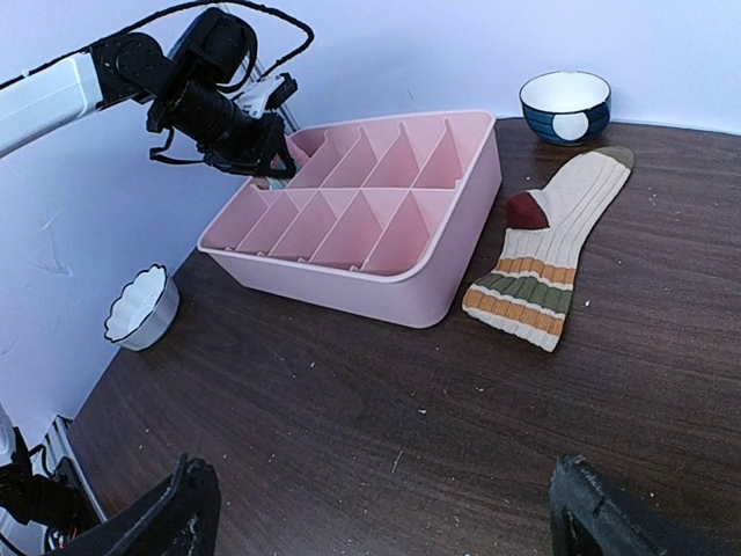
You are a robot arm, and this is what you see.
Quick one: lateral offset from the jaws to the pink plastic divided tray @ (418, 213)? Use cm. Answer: It comes to 3.7 cm to the right.
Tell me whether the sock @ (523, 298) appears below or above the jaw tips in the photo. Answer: In the photo, the sock @ (523, 298) is above the jaw tips.
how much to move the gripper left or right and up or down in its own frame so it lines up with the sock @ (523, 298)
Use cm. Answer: It's 11.4 cm to the right and 4.8 cm down in the gripper's frame.
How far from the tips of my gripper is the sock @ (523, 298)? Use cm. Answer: Looks like 23.6 cm.
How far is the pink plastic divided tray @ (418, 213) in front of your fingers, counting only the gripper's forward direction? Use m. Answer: 0.297 m forward.
